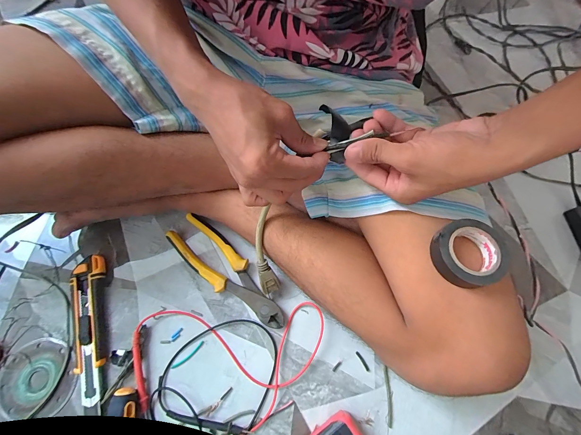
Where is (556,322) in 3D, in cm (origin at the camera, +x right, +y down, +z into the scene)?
(35.6, 14.1, 36.9)

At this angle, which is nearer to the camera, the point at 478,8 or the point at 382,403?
the point at 382,403

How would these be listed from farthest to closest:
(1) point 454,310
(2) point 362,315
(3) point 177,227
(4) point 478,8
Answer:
(4) point 478,8, (3) point 177,227, (2) point 362,315, (1) point 454,310

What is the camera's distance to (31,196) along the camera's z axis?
27.3cm

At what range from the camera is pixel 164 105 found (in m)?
0.33

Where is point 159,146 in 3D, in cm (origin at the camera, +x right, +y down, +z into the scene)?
(-14.8, -8.0, 31.1)

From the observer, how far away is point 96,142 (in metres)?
0.28

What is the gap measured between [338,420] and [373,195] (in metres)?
0.26

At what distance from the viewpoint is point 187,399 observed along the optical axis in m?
0.33

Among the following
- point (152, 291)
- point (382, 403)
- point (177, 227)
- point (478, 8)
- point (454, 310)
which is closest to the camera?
point (454, 310)

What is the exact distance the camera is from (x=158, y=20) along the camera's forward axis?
22.1 centimetres

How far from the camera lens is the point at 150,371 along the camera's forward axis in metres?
0.34

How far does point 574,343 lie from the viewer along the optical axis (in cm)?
35.9

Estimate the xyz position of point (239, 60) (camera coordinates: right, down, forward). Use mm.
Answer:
(-59, -180, 315)

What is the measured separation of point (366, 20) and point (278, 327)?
1.220 feet

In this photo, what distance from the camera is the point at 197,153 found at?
336 millimetres

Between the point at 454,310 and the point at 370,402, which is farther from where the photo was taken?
the point at 370,402

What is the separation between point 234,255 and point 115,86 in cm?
23.6

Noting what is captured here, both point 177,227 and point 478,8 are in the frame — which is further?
point 478,8

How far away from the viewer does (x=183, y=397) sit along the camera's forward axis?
0.33m

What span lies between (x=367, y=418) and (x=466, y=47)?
645 millimetres

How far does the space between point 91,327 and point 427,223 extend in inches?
16.16

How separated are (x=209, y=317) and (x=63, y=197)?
21.5 cm
